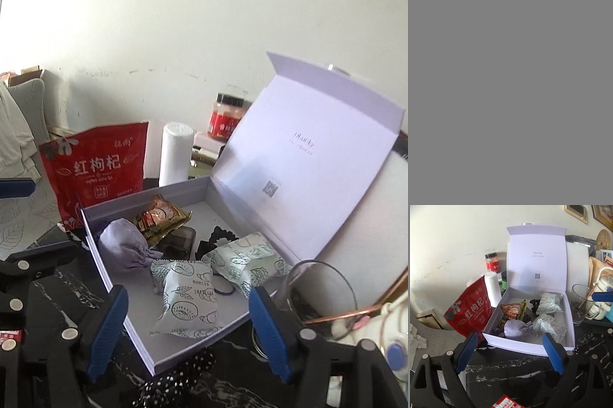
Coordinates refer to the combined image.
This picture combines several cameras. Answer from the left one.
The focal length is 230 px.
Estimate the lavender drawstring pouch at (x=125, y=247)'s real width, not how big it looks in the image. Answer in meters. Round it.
0.07 metres
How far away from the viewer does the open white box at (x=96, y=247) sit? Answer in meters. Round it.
0.24 metres
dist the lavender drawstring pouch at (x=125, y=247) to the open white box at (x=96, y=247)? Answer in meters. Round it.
0.04 metres
